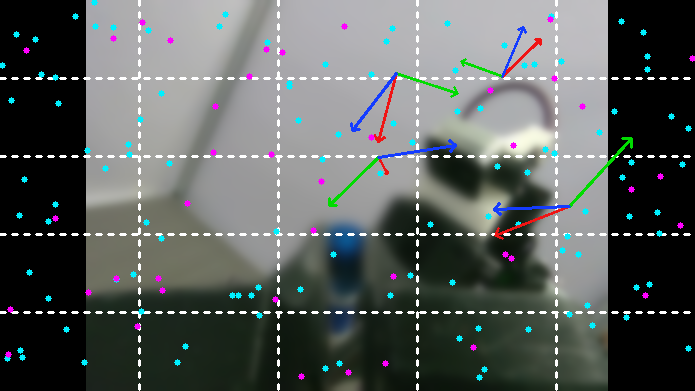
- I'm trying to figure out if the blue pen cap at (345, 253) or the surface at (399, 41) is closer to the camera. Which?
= blue pen cap at (345, 253)
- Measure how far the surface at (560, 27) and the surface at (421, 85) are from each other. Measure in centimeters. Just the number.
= 27.4
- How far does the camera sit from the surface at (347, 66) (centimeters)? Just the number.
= 75.0
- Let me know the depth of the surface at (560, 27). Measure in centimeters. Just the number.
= 60.6
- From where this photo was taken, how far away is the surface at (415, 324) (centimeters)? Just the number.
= 3.9
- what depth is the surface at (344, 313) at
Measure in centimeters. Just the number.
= 14.9
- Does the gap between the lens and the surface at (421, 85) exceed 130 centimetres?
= No
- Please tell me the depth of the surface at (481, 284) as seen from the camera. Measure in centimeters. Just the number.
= 20.1
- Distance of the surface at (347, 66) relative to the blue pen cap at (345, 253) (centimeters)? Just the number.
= 71.0
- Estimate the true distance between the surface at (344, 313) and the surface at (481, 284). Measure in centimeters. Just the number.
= 10.1
